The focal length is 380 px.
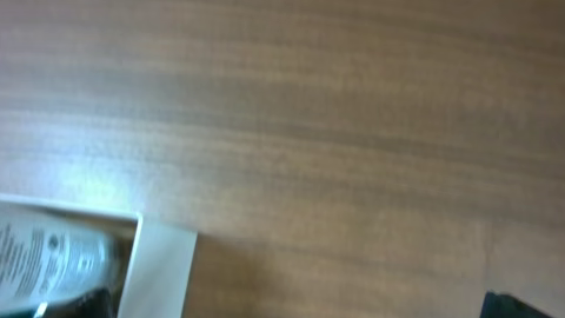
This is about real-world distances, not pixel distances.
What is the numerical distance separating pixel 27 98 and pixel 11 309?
0.257 m

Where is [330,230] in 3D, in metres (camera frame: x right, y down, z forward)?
(0.041, 0.060, 0.320)

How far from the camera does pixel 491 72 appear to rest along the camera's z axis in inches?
13.58

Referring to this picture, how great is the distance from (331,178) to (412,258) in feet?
0.312

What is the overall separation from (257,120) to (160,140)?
0.092 m

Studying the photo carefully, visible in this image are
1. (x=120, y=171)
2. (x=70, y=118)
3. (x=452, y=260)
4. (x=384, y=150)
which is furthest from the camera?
(x=70, y=118)

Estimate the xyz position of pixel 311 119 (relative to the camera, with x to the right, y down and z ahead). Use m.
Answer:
(0.027, -0.036, 0.353)

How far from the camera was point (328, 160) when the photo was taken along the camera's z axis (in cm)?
33.9

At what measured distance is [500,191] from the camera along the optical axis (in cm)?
31.2

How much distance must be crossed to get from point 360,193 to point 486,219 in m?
0.107

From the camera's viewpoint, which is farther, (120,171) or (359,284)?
(120,171)

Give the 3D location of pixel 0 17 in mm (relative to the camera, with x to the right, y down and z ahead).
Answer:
(-303, -153, 433)

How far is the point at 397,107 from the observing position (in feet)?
1.135

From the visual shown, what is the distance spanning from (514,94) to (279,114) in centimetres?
21.7

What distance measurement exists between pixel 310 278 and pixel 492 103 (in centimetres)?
22.7

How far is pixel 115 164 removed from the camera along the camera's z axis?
0.363 meters

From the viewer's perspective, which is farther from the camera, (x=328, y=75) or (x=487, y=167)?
(x=328, y=75)

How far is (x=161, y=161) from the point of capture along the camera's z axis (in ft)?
1.175

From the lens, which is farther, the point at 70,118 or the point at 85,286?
the point at 70,118

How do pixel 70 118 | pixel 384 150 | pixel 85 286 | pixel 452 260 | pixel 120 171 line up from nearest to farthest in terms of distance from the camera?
pixel 85 286 → pixel 452 260 → pixel 384 150 → pixel 120 171 → pixel 70 118

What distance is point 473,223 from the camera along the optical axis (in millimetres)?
306

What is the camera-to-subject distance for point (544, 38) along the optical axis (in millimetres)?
349

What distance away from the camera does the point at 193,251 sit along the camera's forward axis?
0.324 meters
